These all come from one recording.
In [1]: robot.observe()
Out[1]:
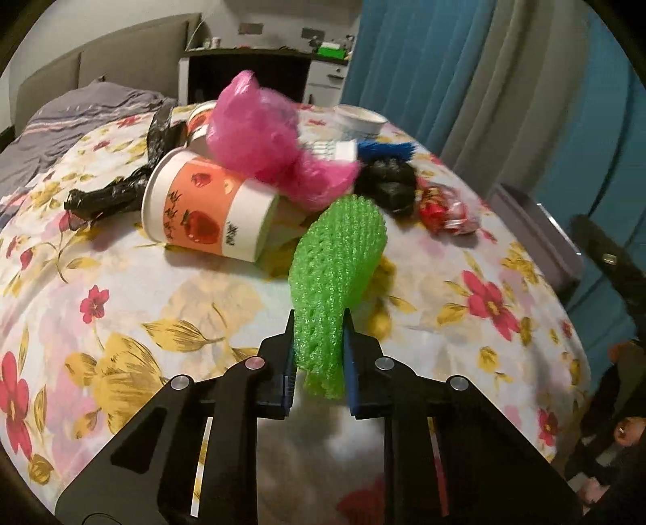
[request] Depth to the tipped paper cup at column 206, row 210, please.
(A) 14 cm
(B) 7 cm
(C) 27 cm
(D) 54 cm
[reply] (A) 14 cm
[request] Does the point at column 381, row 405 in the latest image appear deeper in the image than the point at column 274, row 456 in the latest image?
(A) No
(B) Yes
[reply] (A) No
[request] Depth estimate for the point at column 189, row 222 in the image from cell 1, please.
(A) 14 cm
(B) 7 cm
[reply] (A) 14 cm
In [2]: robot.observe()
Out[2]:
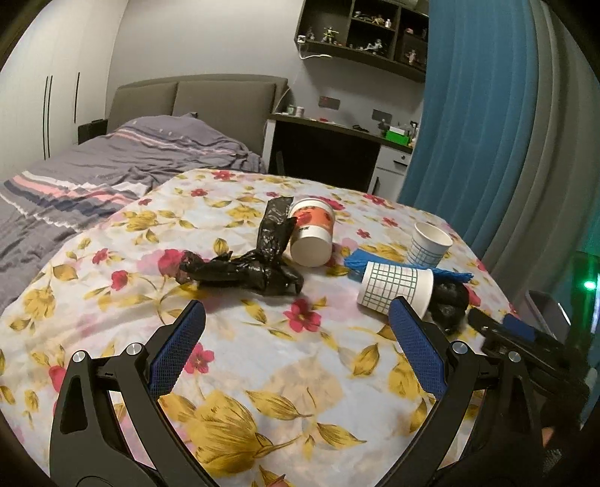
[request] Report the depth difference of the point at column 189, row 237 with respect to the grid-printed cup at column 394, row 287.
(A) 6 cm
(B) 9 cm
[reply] (B) 9 cm
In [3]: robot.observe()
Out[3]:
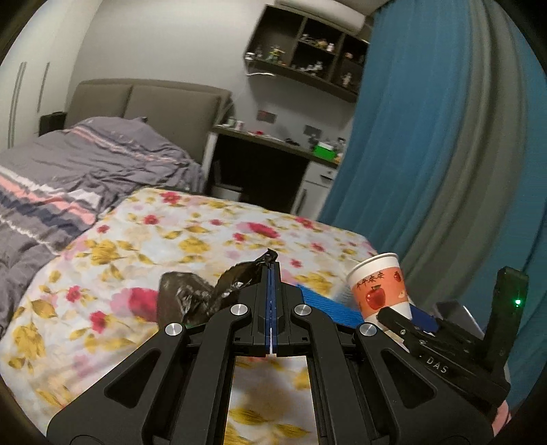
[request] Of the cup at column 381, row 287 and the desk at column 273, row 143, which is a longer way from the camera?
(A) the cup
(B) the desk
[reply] (B) the desk
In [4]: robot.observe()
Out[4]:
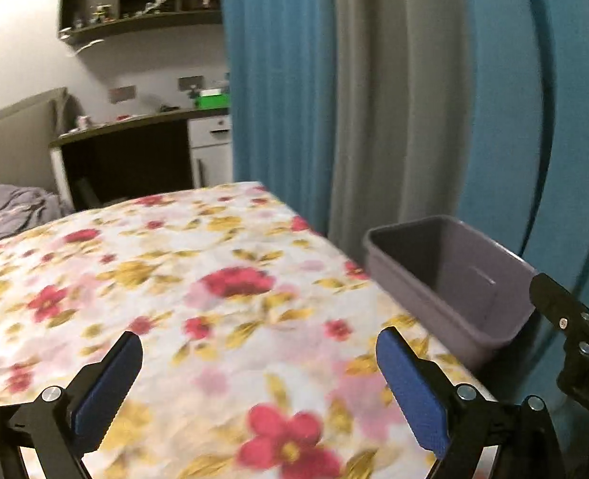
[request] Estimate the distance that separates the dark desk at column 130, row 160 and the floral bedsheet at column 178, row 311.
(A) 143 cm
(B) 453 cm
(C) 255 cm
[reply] (A) 143 cm
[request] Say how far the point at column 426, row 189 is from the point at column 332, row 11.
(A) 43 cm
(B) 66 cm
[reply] (A) 43 cm
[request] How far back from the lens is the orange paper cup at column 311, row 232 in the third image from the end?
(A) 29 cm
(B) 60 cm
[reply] (A) 29 cm
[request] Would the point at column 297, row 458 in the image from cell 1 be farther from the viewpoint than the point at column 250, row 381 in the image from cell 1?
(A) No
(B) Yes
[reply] (B) Yes
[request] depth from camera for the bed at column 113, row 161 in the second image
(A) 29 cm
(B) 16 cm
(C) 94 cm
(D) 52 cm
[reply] (C) 94 cm
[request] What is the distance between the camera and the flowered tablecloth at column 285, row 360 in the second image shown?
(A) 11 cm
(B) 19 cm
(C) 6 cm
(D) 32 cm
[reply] (B) 19 cm
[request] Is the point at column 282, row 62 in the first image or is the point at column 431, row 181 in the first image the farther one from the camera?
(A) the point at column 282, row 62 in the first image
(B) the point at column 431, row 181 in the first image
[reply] (A) the point at column 282, row 62 in the first image
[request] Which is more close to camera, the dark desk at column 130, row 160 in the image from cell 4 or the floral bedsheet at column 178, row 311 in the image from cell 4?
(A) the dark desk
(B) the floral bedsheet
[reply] (B) the floral bedsheet
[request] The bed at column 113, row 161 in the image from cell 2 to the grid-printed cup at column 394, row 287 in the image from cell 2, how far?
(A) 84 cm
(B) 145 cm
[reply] (B) 145 cm
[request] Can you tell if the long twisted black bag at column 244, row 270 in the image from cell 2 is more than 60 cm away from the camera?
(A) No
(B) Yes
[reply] (A) No
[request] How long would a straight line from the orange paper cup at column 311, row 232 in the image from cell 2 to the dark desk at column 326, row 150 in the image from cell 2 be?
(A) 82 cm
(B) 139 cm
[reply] (B) 139 cm
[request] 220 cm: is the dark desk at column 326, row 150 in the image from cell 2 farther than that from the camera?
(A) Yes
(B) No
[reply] (B) No
